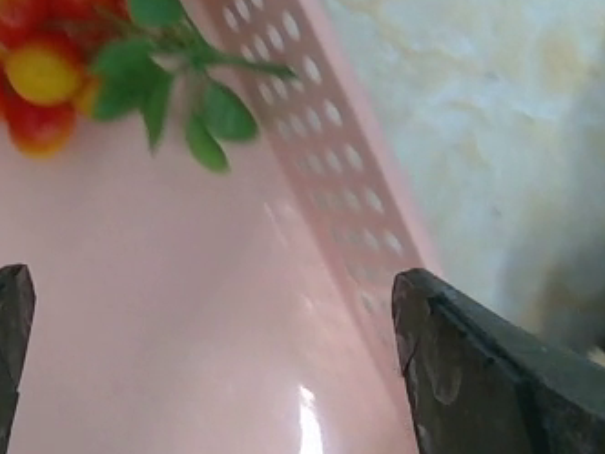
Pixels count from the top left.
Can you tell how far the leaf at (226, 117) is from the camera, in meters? It's roughly 0.269m from the lens.
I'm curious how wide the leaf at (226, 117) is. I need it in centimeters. About 1.8cm.
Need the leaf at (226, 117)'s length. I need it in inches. That's around 1.0in.
